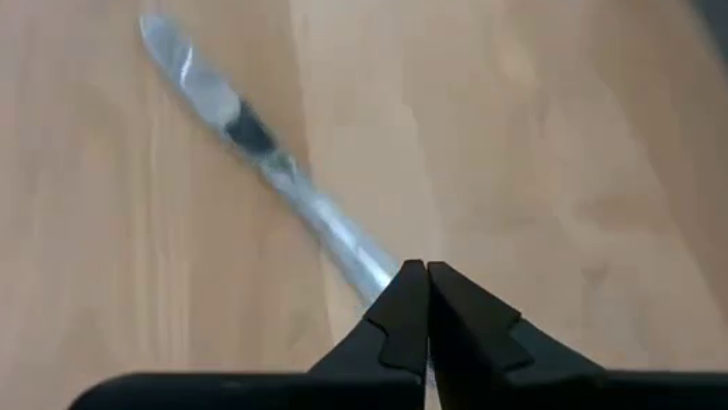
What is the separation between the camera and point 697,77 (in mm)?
215

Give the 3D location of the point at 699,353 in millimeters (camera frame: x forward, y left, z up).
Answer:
(157, -121, -53)

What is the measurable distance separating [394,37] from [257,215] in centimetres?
11.4

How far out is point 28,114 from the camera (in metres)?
0.201

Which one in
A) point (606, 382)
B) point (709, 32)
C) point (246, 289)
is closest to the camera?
point (606, 382)

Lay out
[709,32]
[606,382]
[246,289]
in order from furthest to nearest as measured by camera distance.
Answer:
[709,32], [246,289], [606,382]

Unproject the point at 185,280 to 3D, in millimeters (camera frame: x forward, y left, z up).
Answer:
(168, 65, -27)

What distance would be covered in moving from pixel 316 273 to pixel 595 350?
4.11 inches

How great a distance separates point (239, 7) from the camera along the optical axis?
0.762 ft

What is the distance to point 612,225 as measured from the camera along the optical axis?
18.0cm

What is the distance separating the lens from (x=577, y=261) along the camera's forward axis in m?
0.173

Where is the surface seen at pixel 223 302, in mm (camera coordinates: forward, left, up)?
(165, 50, -35)

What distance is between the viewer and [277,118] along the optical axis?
201mm

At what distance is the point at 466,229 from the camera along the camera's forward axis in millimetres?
178

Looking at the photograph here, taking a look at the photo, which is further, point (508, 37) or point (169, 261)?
point (508, 37)

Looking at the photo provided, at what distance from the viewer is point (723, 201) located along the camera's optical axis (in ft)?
0.605

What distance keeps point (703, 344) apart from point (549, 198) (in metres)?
0.075

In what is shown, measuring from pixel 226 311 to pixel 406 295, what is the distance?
9.9cm

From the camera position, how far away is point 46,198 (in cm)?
18.2

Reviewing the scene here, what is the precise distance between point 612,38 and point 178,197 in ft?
0.730

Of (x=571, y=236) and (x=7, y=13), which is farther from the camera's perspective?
(x=7, y=13)

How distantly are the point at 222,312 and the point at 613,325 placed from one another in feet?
0.465

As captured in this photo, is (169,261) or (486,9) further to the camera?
(486,9)
